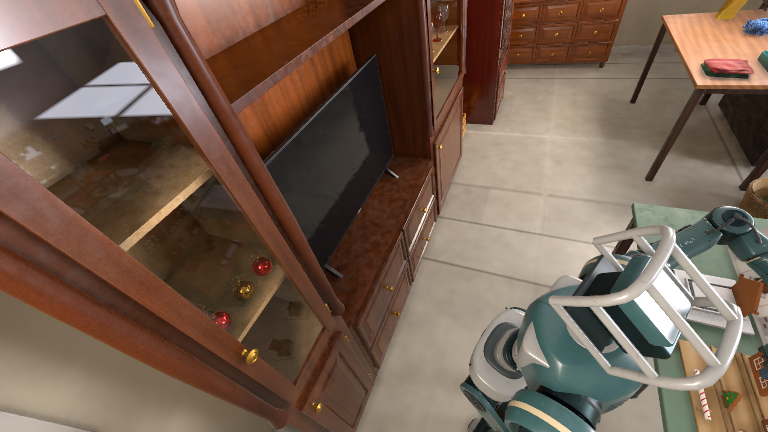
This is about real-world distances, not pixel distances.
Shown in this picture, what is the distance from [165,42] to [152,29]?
2.2 centimetres

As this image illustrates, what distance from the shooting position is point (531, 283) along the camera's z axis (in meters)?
1.95

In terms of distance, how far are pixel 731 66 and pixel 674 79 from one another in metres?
1.85

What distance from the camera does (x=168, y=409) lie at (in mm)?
1056

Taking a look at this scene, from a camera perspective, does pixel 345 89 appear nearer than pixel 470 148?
Yes

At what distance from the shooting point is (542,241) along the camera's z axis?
2.15m

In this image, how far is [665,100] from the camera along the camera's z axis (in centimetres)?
303.8

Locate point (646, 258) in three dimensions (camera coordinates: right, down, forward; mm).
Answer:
(439, 71, 515)

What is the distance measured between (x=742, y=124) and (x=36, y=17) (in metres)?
3.83

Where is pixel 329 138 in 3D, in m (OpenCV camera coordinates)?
(-0.234, -0.332, 1.318)

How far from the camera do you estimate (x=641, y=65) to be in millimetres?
3579

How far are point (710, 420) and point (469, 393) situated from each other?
61.3cm

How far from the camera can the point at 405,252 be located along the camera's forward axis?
1765mm

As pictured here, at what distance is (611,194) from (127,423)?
9.791ft

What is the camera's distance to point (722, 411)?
825 millimetres

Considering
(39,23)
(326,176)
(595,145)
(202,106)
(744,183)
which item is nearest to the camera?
(39,23)

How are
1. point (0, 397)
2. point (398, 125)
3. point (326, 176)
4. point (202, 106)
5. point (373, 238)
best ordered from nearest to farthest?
point (202, 106) → point (0, 397) → point (326, 176) → point (373, 238) → point (398, 125)

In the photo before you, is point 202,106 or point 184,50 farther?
point 202,106

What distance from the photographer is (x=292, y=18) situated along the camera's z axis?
1.14 m

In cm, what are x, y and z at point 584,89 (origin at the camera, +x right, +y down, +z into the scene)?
(223.4, -141.0, 342.8)

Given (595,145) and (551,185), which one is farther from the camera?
(595,145)

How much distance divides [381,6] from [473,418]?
2046 mm

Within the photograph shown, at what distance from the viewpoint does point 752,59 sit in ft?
6.29
